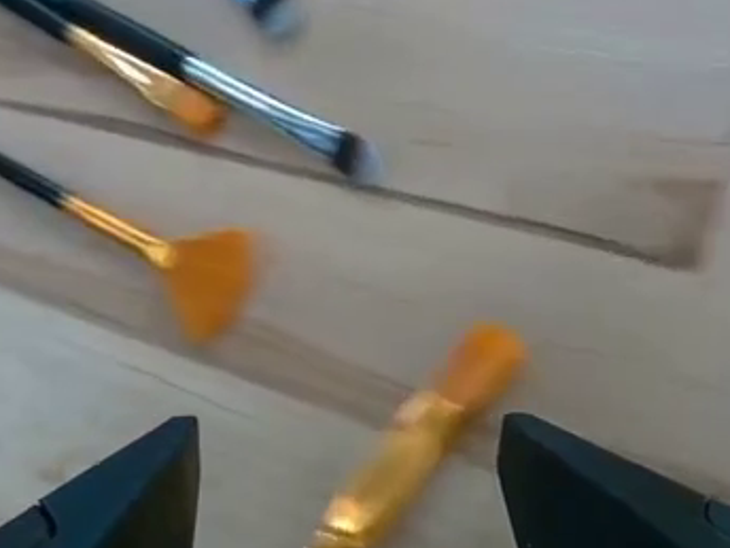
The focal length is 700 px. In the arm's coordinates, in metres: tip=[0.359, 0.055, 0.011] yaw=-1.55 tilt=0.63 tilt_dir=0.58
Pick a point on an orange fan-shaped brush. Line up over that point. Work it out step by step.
Orange fan-shaped brush: at (83, 211)
Going straight down, the gripper lands at: (398, 449)
Offset right in the image ≈ -0.072 m
Offset up in the image ≈ 0.055 m
Image right, in the arm's axes = (cos(yaw), sin(yaw)) = (cos(-1.55), sin(-1.55)) = (0.021, -1.000)
Image up, in the arm's axes = (-sin(yaw), cos(yaw)) = (1.000, 0.021)
Move = offset right * image right + offset up * image up = -0.072 * (0.021, -1.000) + 0.055 * (1.000, 0.021) = (0.053, 0.073) m
Goal = tip + move = (0.359, 0.055) + (0.053, 0.073) = (0.412, 0.128) m
Distance to move = sqrt(0.053^2 + 0.073^2) = 0.090 m
Lined up before the move (within 0.02 m)? 0.090 >= 0.02, so no
